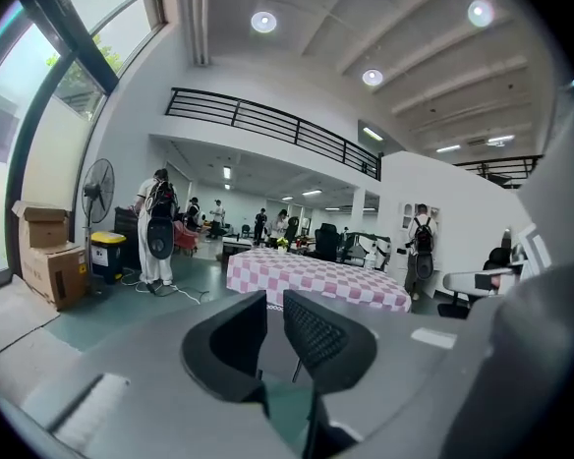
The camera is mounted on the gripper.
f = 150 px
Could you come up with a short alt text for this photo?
Wide-angle view past a black gripper into a busy, high-ceilinged workspace with an upper balcony.

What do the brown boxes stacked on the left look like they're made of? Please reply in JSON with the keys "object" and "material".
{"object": "brown boxes", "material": "cardboard"}

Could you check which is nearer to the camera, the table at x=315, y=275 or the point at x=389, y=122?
the table at x=315, y=275

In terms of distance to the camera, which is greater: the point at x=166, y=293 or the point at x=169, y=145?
the point at x=169, y=145

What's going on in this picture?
A gripper's black jaws are in the foreground of a large white-walled room where several people, some wearing backpack-like gear, stand around beyond a table with a checkered cloth.

